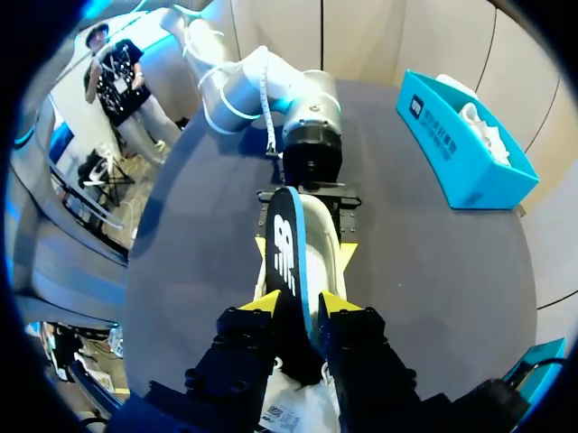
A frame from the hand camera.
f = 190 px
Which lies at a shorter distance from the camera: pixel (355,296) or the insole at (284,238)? The insole at (284,238)
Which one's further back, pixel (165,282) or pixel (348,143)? Pixel (348,143)
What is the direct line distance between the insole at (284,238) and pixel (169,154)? 48 cm
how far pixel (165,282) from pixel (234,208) 18 cm
